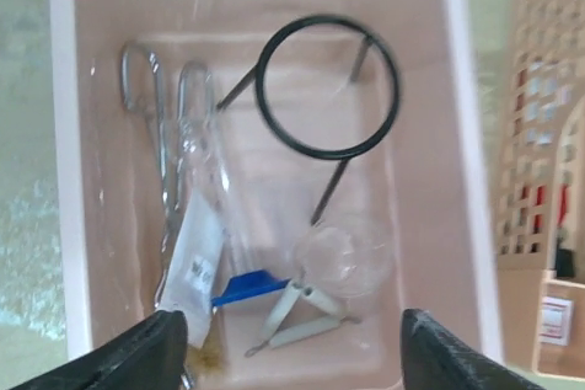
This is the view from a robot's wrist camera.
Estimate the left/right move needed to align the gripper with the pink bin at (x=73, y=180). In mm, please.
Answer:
Left: 107 mm.
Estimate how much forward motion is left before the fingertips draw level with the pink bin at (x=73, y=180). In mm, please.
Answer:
~102 mm.
